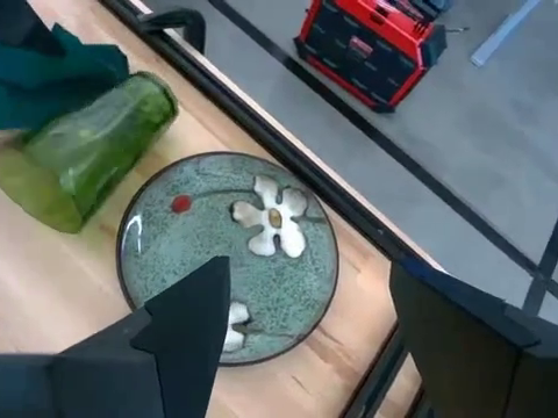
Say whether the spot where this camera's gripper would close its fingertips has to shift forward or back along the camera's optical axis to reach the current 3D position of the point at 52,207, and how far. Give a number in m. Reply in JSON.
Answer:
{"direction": "forward", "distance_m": 0.175}

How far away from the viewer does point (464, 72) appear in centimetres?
208.3

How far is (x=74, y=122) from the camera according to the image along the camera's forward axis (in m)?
0.323

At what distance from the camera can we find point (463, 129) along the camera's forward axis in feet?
6.131

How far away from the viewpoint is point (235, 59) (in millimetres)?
1619

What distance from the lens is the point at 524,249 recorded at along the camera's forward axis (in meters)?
1.652

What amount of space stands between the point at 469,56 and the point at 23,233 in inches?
95.96

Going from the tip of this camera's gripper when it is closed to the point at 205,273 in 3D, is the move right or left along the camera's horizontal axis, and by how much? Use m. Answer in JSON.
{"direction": "left", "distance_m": 0.029}

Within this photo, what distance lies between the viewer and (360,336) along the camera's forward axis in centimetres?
39.3

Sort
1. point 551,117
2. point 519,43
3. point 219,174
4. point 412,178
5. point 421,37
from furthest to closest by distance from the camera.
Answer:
point 519,43 → point 551,117 → point 412,178 → point 421,37 → point 219,174

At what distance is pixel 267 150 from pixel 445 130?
1.631 m

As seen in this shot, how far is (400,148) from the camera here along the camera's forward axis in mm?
1679

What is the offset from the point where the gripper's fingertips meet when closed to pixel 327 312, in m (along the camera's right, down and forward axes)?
(0.039, 0.089, 0.283)

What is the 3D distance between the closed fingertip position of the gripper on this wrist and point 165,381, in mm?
59

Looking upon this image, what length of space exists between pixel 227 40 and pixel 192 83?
1334mm

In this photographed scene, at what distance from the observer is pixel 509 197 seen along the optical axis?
1.762 metres

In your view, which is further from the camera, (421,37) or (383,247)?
(421,37)

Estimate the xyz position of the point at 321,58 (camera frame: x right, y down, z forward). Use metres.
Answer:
(0.186, -0.658, 1.649)

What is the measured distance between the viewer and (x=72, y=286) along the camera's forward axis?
0.333 metres

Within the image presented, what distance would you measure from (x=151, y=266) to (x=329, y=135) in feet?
4.391

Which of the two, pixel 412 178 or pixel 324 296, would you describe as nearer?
pixel 324 296

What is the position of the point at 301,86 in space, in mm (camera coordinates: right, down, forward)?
(101, -539, 1661)

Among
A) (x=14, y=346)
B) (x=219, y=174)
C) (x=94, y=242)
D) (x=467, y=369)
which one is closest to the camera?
(x=467, y=369)

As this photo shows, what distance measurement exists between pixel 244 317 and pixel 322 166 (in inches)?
7.79

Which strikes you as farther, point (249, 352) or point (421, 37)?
point (421, 37)

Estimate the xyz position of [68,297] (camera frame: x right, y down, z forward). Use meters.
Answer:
(-0.184, 0.078, 0.328)

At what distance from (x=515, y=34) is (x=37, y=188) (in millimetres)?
2988
